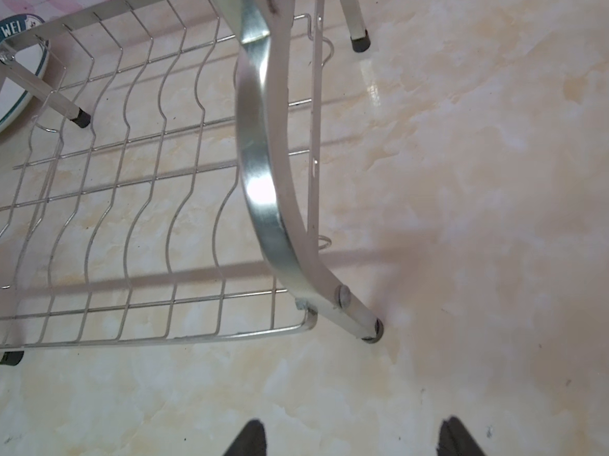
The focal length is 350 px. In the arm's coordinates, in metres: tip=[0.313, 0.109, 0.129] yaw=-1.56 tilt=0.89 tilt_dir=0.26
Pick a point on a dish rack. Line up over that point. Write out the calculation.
Dish rack: at (124, 256)
Going straight down, the gripper lands at: (405, 415)
Gap right in the image ≈ -0.232 m
Gap up in the image ≈ 0.116 m
Image right, in the arm's axes = (cos(yaw), sin(yaw)) = (cos(-1.56), sin(-1.56)) = (0.011, -1.000)
Image up, in the arm's axes = (-sin(yaw), cos(yaw)) = (1.000, 0.011)
Move = gap right × image right + gap up × image up = -0.232 × (0.011, -1.000) + 0.116 × (1.000, 0.011) = (0.113, 0.233) m
New position = tip + move = (0.313, 0.109) + (0.113, 0.233) = (0.426, 0.342) m
Length of the move = √(0.113² + 0.233²) = 0.259 m
Lined up already (within 0.02 m)? 0.259 ≥ 0.02, so no
